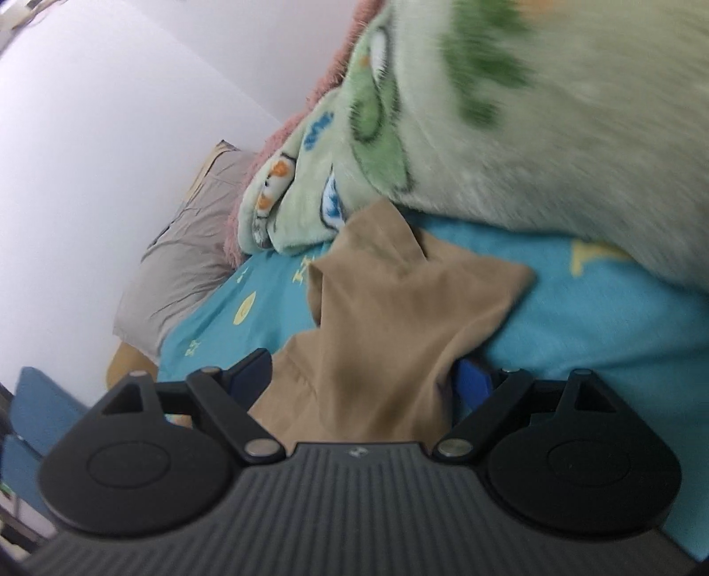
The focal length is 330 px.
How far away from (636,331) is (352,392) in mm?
141

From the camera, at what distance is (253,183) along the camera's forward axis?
516 mm

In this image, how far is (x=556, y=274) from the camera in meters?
0.134

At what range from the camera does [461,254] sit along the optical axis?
18.4cm

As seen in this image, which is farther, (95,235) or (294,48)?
(95,235)

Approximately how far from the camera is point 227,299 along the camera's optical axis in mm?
695

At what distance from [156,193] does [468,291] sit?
1.102 metres

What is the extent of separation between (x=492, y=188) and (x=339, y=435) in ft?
0.456

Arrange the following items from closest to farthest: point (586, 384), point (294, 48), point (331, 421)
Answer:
point (586, 384)
point (331, 421)
point (294, 48)

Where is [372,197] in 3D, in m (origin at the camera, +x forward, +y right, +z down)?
(0.268, 0.009, -0.064)

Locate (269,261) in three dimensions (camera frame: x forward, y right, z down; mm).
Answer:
(594, -168, -24)

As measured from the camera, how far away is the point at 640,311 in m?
0.089

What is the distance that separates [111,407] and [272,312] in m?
0.374

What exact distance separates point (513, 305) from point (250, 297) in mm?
500

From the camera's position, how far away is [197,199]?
86.9 cm

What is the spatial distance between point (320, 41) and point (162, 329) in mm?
817

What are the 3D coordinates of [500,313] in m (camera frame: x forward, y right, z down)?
(0.143, 0.065, 0.018)

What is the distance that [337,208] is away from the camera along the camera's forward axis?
1.081 feet

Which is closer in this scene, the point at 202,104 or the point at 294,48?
the point at 294,48

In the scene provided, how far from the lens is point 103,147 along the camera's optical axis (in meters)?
0.816

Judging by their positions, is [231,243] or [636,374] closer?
[636,374]

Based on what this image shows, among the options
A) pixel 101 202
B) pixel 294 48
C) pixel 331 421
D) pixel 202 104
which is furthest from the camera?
pixel 202 104

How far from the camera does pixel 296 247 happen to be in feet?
1.509
